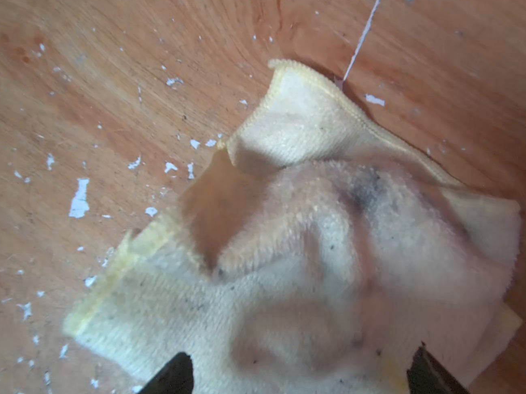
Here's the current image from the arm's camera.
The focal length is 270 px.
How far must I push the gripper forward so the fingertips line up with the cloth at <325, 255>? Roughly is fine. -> Still 3cm.
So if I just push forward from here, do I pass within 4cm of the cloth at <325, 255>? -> yes
